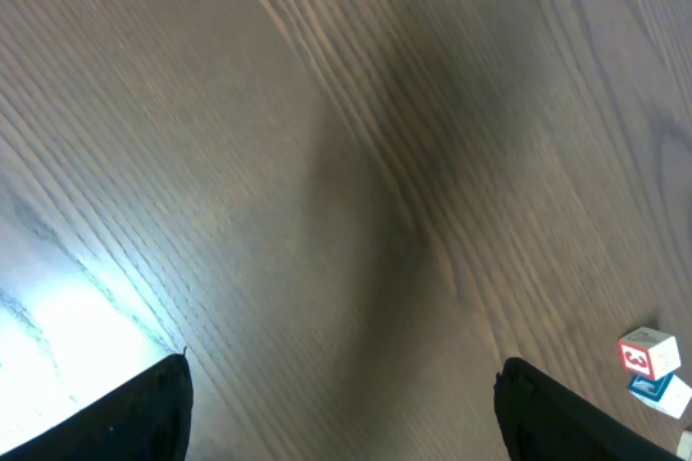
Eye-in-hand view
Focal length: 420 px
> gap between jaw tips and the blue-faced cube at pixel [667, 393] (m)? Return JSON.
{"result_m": 0.393}
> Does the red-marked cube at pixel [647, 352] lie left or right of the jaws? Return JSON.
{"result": "right"}
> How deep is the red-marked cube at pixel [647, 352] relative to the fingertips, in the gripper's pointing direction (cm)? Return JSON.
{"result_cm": 19.8}
